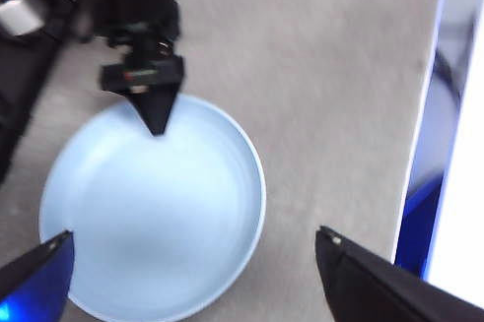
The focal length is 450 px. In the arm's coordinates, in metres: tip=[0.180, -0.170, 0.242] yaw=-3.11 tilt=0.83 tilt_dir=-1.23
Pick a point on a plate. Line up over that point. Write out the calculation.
Plate: pixel (163, 212)
Where the gripper would land: (296, 311)
Gap right in the image ≈ -0.104 m
Gap up in the image ≈ 0.083 m
Image right, in the arm's axes = (cos(yaw), sin(yaw)) = (cos(-3.11), sin(-3.11)) = (-1.000, -0.032)
Image up, in the arm's axes = (-sin(yaw), cos(yaw)) = (0.032, -1.000)
Move = gap right * image right + gap up * image up = -0.104 * (-1.000, -0.032) + 0.083 * (0.032, -1.000) = (0.107, -0.080) m
Target = tip + move = (0.180, -0.170) + (0.107, -0.080) = (0.287, -0.250) m
Length of the move = sqrt(0.107^2 + (-0.080)^2) = 0.134 m
Already lined up (within 0.02 m)? 0.134 >= 0.02, so no
